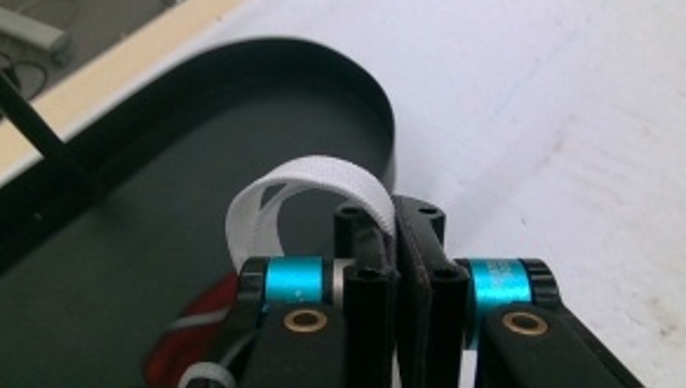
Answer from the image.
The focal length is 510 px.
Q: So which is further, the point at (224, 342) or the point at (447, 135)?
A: The point at (447, 135) is further away.
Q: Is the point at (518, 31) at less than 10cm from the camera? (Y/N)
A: N
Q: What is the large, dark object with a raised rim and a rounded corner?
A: A black tray
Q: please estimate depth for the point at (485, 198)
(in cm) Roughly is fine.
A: It's roughly 26cm from the lens.
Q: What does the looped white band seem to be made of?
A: Woven fabric
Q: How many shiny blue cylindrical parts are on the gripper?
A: Two
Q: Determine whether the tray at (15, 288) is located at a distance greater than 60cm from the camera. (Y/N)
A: N
